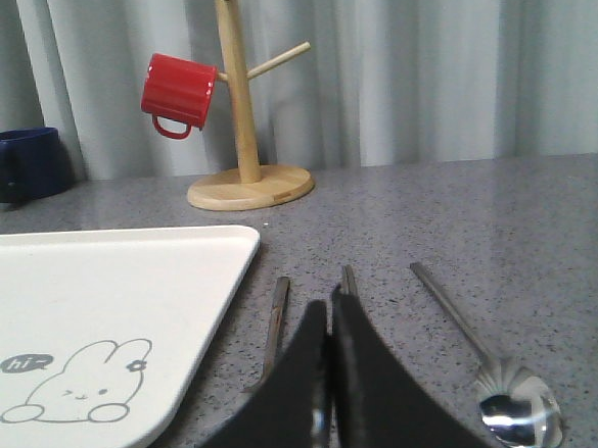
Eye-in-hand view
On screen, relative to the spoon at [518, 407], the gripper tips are higher.
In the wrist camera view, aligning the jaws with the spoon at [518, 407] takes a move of 8.7 cm to the right and 10.3 cm down.
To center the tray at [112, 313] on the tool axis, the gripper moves 15.1 cm to the left and 12.8 cm down.
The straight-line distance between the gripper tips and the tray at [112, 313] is 28.3 cm.
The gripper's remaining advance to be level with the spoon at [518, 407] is 8.9 cm.
